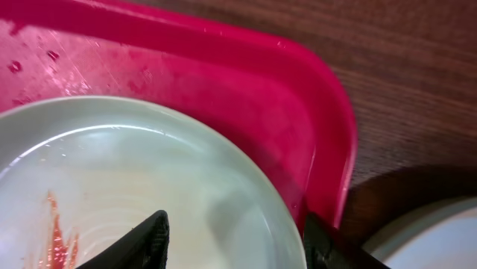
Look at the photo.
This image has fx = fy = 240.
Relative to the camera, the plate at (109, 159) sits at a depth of 11.9 cm.
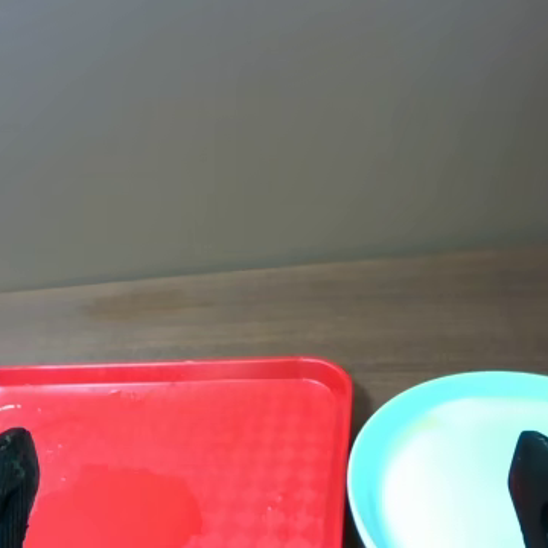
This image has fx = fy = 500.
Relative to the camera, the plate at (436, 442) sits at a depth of 32.2 cm.
